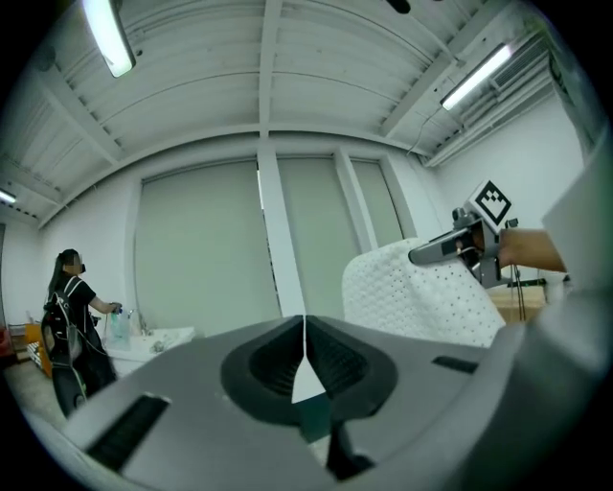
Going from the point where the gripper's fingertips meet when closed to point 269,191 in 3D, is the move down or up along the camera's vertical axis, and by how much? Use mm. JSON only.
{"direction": "up", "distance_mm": 615}

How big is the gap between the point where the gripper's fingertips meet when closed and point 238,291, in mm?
1351

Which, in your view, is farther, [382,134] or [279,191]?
[382,134]

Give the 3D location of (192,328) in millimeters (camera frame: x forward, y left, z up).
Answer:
(1010, 1046, -755)

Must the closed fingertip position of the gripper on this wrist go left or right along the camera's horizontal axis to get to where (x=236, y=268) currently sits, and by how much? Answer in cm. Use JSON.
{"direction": "left", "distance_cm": 67.2}

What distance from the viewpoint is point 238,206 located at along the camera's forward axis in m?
1.397

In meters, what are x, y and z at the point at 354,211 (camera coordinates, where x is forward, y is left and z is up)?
(1.644, -0.576, 0.412)

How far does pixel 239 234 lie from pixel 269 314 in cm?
82.2

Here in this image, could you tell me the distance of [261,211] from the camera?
1.444 metres

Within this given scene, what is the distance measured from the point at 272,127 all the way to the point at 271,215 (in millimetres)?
1045

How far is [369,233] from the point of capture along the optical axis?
4.946 ft

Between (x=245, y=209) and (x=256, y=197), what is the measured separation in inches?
7.12

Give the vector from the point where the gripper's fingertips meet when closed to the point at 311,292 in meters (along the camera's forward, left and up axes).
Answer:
(1.321, -0.046, -0.416)

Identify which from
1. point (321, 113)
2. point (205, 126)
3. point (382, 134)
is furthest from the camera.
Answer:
point (382, 134)

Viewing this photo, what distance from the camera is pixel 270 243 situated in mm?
1299

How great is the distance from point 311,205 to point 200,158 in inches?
56.40

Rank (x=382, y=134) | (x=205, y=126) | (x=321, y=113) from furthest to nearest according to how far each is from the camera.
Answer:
(x=382, y=134)
(x=321, y=113)
(x=205, y=126)

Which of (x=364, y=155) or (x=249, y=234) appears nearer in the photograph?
(x=249, y=234)

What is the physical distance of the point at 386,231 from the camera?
5.949 ft

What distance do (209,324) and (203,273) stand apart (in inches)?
18.97

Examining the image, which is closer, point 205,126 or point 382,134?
point 205,126

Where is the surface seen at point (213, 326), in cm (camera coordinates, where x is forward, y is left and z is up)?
(110.4, 86.6, -74.9)

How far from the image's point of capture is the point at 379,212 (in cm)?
184.9

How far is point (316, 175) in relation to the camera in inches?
68.12

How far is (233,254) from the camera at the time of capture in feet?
4.253

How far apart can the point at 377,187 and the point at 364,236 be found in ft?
3.087

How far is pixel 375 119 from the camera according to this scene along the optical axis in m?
1.551
